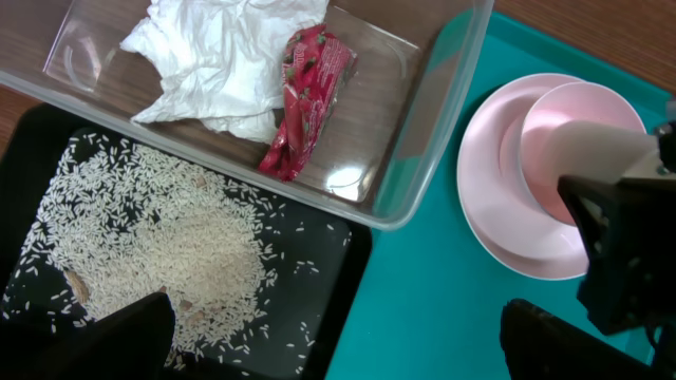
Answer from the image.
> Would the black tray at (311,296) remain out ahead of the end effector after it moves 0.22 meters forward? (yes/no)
No
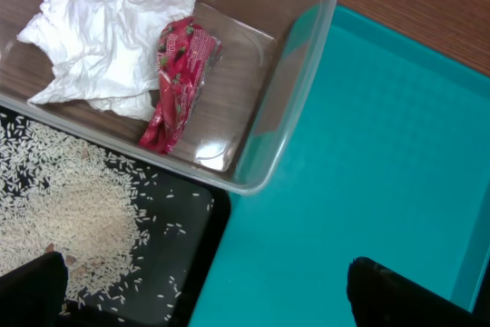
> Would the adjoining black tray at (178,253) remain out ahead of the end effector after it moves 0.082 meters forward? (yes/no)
Yes
